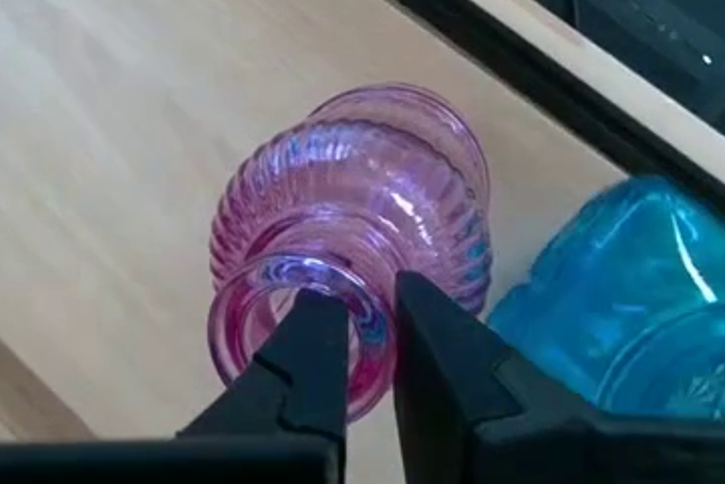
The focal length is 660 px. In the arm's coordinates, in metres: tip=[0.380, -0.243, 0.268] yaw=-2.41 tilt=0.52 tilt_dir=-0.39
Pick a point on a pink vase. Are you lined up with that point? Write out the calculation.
Pink vase: at (349, 240)
Where the gripper would land: (418, 282)
Error right in the image ≈ -0.003 m
Error up in the image ≈ 0.010 m
Image right, in the arm's axes = (cos(yaw), sin(yaw)) = (cos(-2.41), sin(-2.41)) = (-0.744, -0.668)
Image up, in the arm's axes = (-sin(yaw), cos(yaw)) = (0.668, -0.744)
Move = error right × image right + error up × image up = -0.003 × (-0.744, -0.668) + 0.010 × (0.668, -0.744) = (0.009, -0.005) m
Goal = tip + move = (0.380, -0.243) + (0.009, -0.005) = (0.389, -0.248) m
Length of the move = √(0.009² + (-0.005)²) = 0.010 m
Lined up (within 0.02 m)? 0.010 < 0.02, so yes
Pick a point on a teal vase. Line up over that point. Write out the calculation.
Teal vase: at (683, 303)
Where the gripper would land: (418, 282)
Error right in the image ≈ 0.055 m
Error up in the image ≈ 0.000 m
Image right, in the arm's axes = (cos(yaw), sin(yaw)) = (cos(-2.41), sin(-2.41)) = (-0.744, -0.668)
Image up, in the arm's axes = (-sin(yaw), cos(yaw)) = (0.668, -0.744)
Move = error right × image right + error up × image up = 0.055 × (-0.744, -0.668) + 0.000 × (0.668, -0.744) = (-0.041, -0.037) m
Goal = tip + move = (0.380, -0.243) + (-0.041, -0.037) = (0.339, -0.280) m
Length of the move = √((-0.041)² + (-0.037)²) = 0.055 m
Lined up to begin with (within 0.02 m)? 0.055 ≥ 0.02, so no
